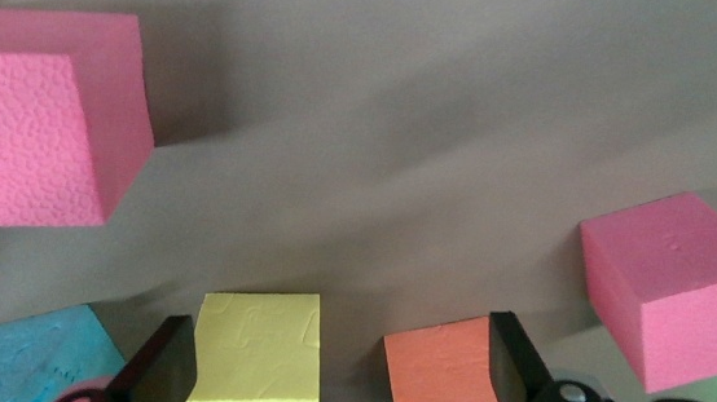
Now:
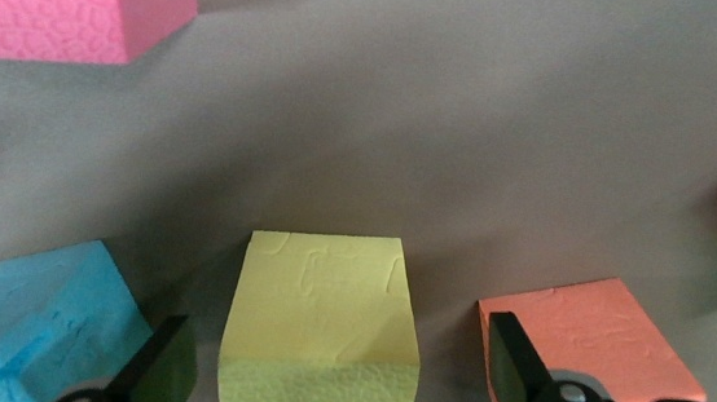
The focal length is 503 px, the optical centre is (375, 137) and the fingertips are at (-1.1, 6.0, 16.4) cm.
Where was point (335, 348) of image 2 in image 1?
[260, 388]
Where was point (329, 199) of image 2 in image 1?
[266, 267]
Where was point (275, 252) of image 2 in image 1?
[221, 311]
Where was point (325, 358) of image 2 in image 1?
[252, 396]
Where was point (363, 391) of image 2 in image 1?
out of view
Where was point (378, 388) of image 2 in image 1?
out of view
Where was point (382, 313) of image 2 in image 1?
[297, 359]
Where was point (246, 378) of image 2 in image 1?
out of view
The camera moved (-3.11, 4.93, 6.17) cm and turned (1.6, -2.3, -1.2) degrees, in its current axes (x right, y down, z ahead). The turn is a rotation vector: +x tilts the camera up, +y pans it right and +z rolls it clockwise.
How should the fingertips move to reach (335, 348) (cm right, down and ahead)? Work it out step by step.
Match in image 1: (260, 388)
Lens distortion: small
Without the rotation = (260, 388) rotated by (-1.6, 2.3, 1.2) degrees = (274, 401)
Shift in x = 274 − 335 = -61 px
Pixels from centre = 274 − 375 = -101 px
Depth = (focal length × move right − pixels from centre × move ahead) / shift = (503 × (-3.11) − (-101) × 6.17) / (-61) = (-1564.33 − (-623.17)) / (-61) = -941.16 / (-61) = 15.4 cm
Right of the camera = (x − centre x) × depth / focal length = (335 − 375) × 15.4 / 503 = -1.2 cm
Down from the camera = (y − centre y) × depth / focal length = (348 − 137) × 15.4 / 503 = 6.5 cm
Offset = (right, down, depth) − fingertips = (-1.2, 6.5, 15.4) − (-1.1, 6.0, 16.4) = (-0.1, 0.5, -1.0) cm
Between the fingers? yes
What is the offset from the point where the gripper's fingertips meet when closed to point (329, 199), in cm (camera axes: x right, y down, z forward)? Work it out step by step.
Match in image 1: (266, 267)
Lens distortion: small
Without the rotation = (266, 267) rotated by (-1.6, 2.3, 1.2) degrees = (283, 279)
Shift in y = 279 − 199 = 80 px
Pixels from centre = 279 − 137 = 142 px
Depth = (focal length × move down − pixels from centre × move ahead) / shift = (503 × 4.93 − 142 × 6.17) / 80 = (2479.79 − 876.14) / 80 = 1603.65 / 80 = 20.0 cm
Right of the camera = (x − centre x) × depth / focal length = (329 − 375) × 20.0 / 503 = -1.8 cm
Down from the camera = (y − centre y) × depth / focal length = (199 − 137) × 20.0 / 503 = 2.5 cm
Offset = (right, down, depth) − fingertips = (-1.8, 2.5, 20.0) − (-1.1, 6.0, 16.4) = (-0.7, -3.5, 3.6) cm
Between the fingers? no
